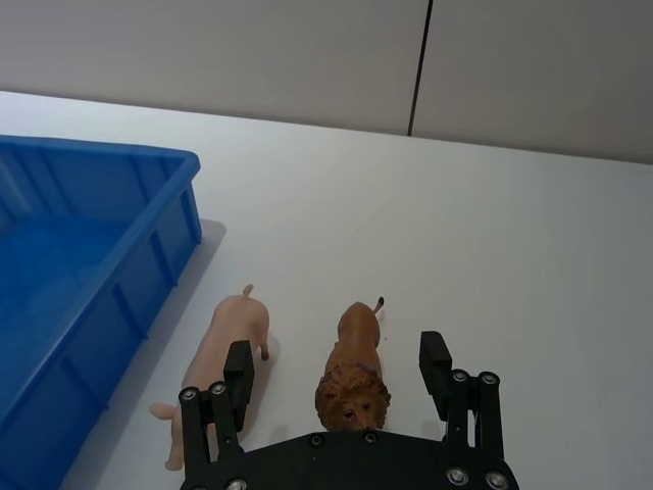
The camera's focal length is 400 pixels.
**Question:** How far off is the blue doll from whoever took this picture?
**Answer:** I don't see the blue doll anywhere in the frame.

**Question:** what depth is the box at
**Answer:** roughly 30.0 centimetres

